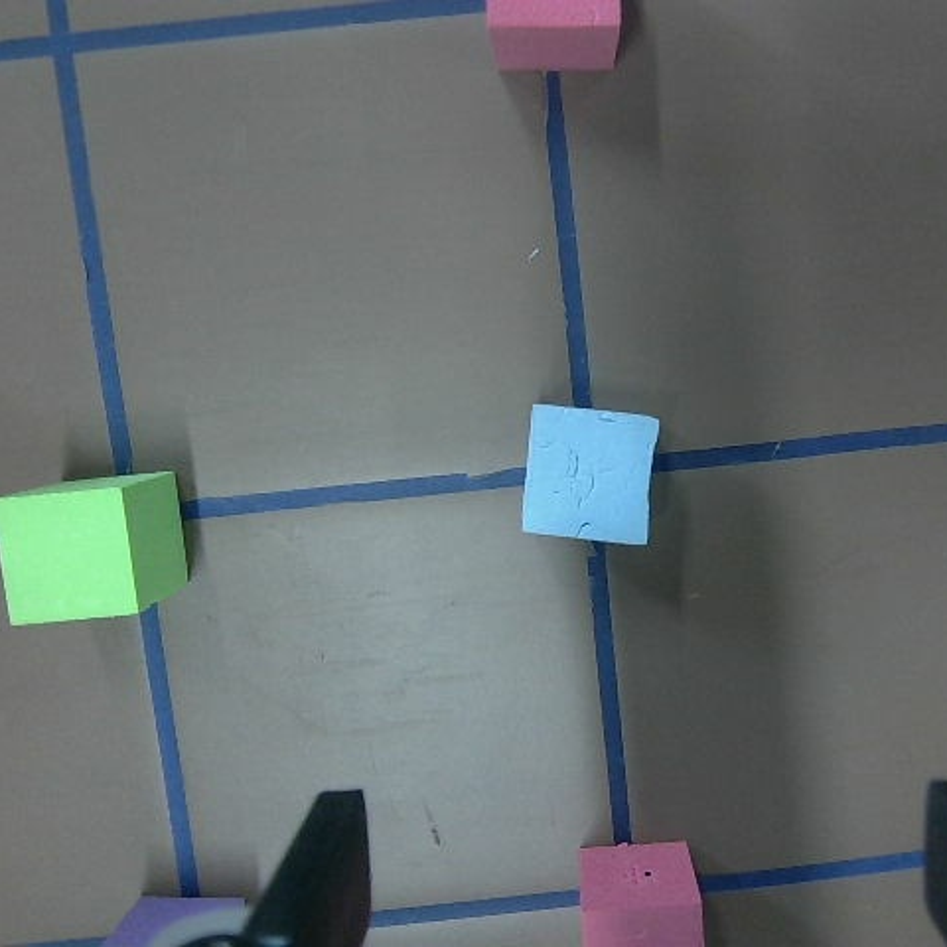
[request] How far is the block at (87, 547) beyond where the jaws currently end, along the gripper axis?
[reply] About 25.8cm.
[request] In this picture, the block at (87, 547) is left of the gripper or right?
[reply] Left.
